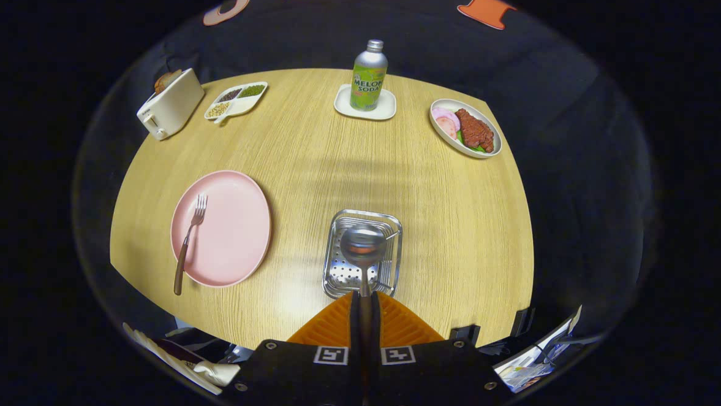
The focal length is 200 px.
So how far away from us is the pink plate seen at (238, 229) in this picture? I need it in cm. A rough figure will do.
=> 27
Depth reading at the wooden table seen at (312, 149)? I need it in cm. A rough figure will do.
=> 34
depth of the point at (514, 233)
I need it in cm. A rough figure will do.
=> 31
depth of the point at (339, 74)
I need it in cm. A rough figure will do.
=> 45
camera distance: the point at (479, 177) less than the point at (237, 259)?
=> no
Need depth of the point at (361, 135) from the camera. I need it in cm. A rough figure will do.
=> 36
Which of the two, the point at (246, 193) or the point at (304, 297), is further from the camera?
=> point at (246, 193)
